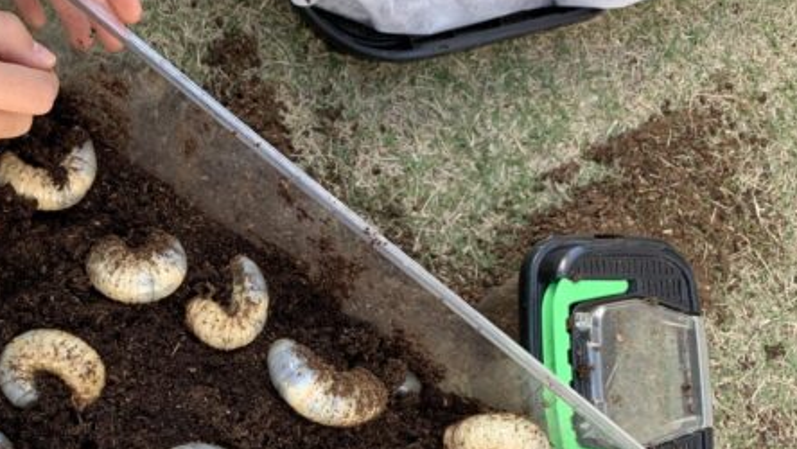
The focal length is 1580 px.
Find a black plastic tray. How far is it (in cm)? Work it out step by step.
Pixel: (419, 44)
Edge pixels: (297, 11), (595, 15)
Span in the image = √((595 − 297)² + (15 − 11)²) = 298 px
Physical span ≈ 15.1 cm
Depth = focal length × physical span / span in the image = 1580 × 15.1 / 298 = 80.1 cm
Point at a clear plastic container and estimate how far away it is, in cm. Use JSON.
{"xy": [376, 300], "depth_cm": 68.5}
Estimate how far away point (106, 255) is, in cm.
66.2
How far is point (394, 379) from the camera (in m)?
0.684
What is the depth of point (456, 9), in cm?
79.2
